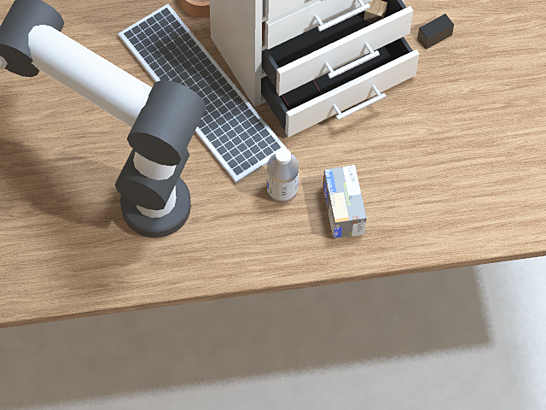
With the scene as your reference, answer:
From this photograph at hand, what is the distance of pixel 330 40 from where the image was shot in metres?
3.746

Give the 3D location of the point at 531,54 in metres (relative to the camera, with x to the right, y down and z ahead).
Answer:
(0.552, -0.321, 3.885)

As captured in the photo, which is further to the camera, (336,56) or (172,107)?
(336,56)

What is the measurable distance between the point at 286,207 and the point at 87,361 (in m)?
0.993

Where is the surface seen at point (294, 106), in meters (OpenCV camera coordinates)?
(0.045, -0.205, 3.792)

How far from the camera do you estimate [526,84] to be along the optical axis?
12.639 feet

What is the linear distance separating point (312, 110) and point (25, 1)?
0.623 meters

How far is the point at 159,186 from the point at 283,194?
0.971 feet

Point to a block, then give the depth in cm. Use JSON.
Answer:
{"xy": [435, 31], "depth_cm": 385.4}

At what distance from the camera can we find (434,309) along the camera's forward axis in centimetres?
457.0

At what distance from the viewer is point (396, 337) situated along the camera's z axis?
453.5 centimetres

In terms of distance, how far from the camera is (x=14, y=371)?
448.2 centimetres

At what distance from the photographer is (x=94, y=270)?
11.976 feet

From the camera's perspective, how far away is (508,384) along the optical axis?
4484mm

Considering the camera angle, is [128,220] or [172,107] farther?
[128,220]

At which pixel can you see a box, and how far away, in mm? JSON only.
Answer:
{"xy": [344, 202], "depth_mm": 3638}

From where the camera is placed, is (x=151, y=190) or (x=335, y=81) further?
(x=335, y=81)

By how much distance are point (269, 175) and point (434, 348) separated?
3.465ft

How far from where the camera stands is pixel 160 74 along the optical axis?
12.569 ft
